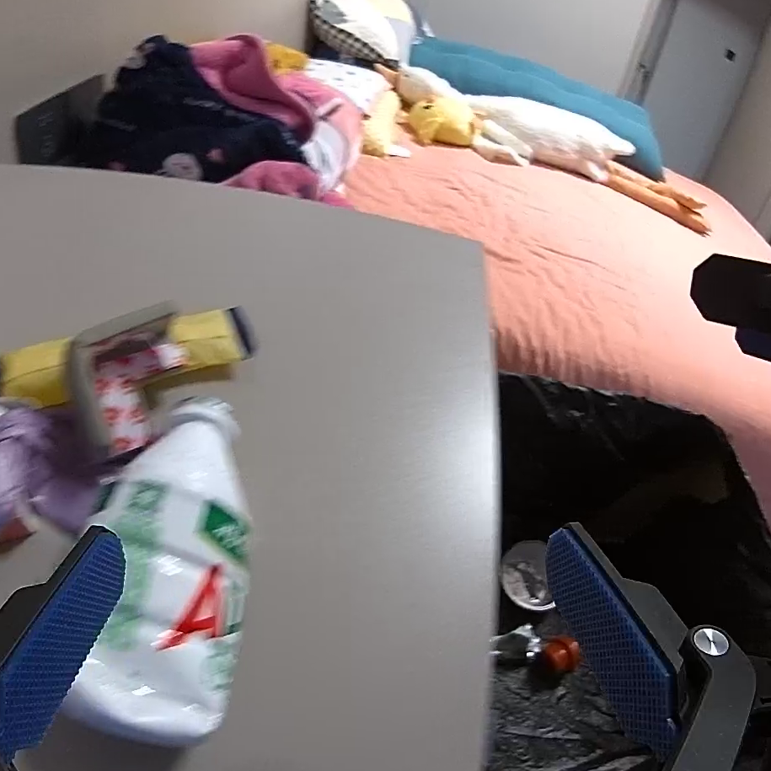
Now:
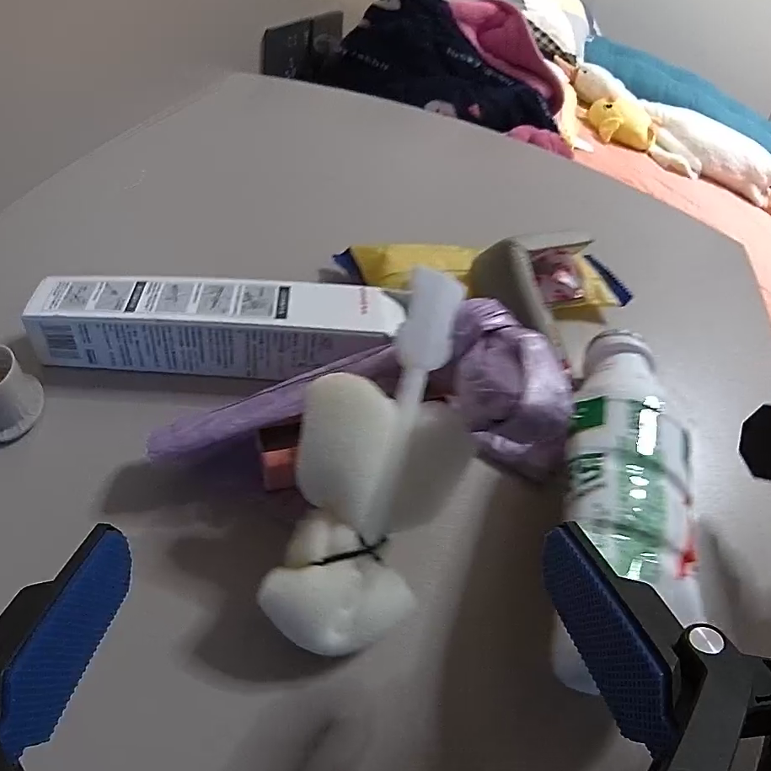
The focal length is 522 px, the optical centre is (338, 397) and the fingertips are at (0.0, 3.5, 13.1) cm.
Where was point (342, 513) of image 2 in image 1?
out of view
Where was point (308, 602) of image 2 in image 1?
out of view
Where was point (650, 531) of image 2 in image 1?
[127, 605]
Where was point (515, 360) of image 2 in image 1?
[6, 465]
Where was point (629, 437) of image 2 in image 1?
[123, 519]
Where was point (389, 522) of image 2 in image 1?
out of view
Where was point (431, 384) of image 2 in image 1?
out of view
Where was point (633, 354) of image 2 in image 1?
[195, 423]
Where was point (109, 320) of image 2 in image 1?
out of view
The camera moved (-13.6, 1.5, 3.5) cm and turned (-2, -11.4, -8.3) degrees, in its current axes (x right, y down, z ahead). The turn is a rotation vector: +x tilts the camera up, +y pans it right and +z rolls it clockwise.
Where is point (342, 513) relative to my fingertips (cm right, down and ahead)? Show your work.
In image 1: out of view, so can't triangulate
Depth ≈ 13.2 cm
Right of the camera = (x − centre x) × depth / focal length = (342 − 338) × 13.2 / 522 = 0.1 cm
Down from the camera = (y − centre y) × depth / focal length = (513 − 397) × 13.2 / 522 = 2.9 cm
From the fingertips = (right, down, depth) − fingertips = (0.1, 2.9, 13.2) − (0.0, 3.5, 13.1) = (0.1, -0.6, 0.1) cm
Between the fingers? yes
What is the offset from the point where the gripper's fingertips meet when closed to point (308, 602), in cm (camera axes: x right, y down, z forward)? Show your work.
In image 1: out of view, so can't triangulate
Depth ≈ 12.4 cm
Right of the camera ≈ -0.7 cm
Down from the camera ≈ 5.2 cm
From the fingertips = (right, down, depth) − fingertips = (-0.7, 5.2, 12.4) − (0.0, 3.5, 13.1) = (-0.7, 1.7, -0.7) cm
Between the fingers? maybe
